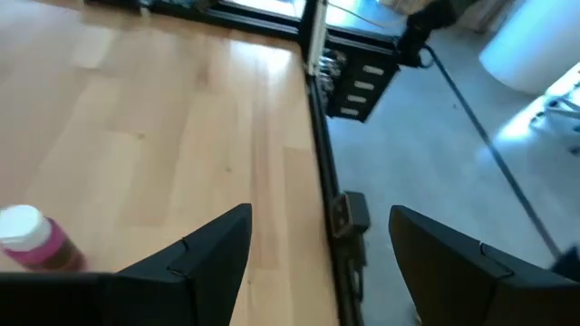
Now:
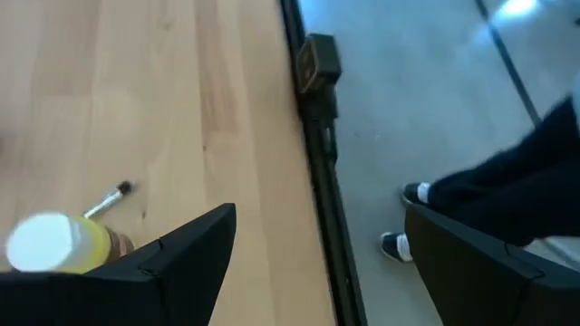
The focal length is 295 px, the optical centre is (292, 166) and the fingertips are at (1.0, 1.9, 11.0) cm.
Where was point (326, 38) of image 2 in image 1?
[358, 196]
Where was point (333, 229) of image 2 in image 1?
out of view
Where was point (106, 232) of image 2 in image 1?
out of view
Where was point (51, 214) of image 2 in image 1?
out of view
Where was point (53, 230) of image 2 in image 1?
out of view
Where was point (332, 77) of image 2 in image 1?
[362, 228]
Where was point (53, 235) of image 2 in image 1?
out of view
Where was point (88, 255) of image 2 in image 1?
out of view
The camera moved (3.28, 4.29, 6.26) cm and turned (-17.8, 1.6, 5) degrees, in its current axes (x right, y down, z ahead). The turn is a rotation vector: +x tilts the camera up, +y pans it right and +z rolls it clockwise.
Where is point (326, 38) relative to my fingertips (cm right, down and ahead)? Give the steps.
Same point in image 1: (358, 196)
Lens distortion: small
Without the rotation = (358, 196) rotated by (17.8, -1.6, -5) degrees = (349, 98)
Disparity in y = 98 - 38 = 60 px
Pixels from centre = 98 - 166 = -68 px
Depth = (focal length × move down - pixels from centre × move ahead) / disparity = (295 × 4.29 - (-68) × 6.26) / 60 = (1265.55 - (-425.68)) / 60 = 1691.23 / 60 = 28.2 cm
Right of the camera = (x - centre x) × depth / focal length = (326 - 292) × 28.2 / 295 = 3.3 cm
Down from the camera = (y - centre y) × depth / focal length = (38 - 166) × 28.2 / 295 = -12.2 cm
Offset = (right, down, depth) - fingertips = (3.3, -12.2, 28.2) - (1.0, 1.9, 11.0) = (2.3, -14.1, 17.2) cm
Between the fingers? no
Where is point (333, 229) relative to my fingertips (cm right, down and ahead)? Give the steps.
Same point in image 1: out of view, so can't triangulate
Estimated depth ≈ 27.0 cm
Right of the camera = (x - centre x) × depth / focal length = (333 - 292) × 27.0 / 295 = 3.8 cm
Down from the camera = (y - centre y) × depth / focal length = (229 - 166) × 27.0 / 295 = 5.8 cm
Offset = (right, down, depth) - fingertips = (3.8, 5.8, 27.0) - (1.0, 1.9, 11.0) = (2.8, 3.9, 16.0) cm
Between the fingers? no
